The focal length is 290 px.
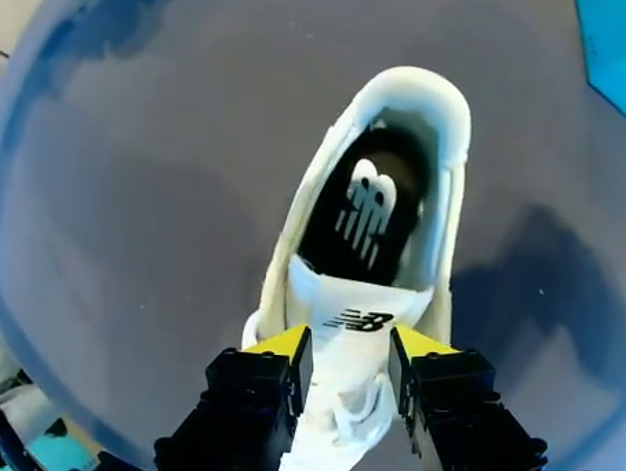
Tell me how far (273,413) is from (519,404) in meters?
0.279

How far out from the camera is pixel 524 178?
0.636 ft

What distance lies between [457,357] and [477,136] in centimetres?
18.5

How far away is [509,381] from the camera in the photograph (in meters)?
0.202

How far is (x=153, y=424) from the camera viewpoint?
0.764 feet

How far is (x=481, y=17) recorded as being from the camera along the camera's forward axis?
18.8 cm

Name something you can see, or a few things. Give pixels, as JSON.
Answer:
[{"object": "white lace-up sneaker", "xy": [441, 227]}]

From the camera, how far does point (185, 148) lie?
21.5 centimetres

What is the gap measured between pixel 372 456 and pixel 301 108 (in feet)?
1.028

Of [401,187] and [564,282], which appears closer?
[401,187]

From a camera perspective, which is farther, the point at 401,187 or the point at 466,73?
the point at 466,73

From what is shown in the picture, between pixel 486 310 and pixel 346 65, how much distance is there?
0.752 ft

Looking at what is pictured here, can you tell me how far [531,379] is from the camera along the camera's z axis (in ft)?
0.654

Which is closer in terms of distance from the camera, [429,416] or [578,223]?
[429,416]

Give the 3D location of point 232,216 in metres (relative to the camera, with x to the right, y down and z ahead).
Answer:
(-0.061, -0.014, 0.214)

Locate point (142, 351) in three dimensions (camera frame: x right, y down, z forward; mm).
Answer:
(-166, 111, 228)

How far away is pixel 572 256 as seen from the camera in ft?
0.628

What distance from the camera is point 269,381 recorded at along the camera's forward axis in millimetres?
81
